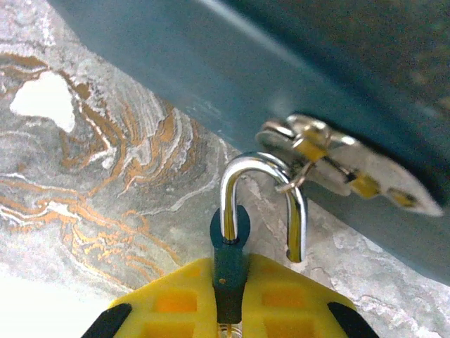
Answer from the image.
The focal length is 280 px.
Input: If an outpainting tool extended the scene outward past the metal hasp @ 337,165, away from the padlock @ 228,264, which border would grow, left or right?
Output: right
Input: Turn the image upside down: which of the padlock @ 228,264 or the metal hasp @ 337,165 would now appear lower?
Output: the metal hasp
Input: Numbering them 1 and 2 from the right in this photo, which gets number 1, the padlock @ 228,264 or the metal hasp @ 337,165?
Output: the metal hasp
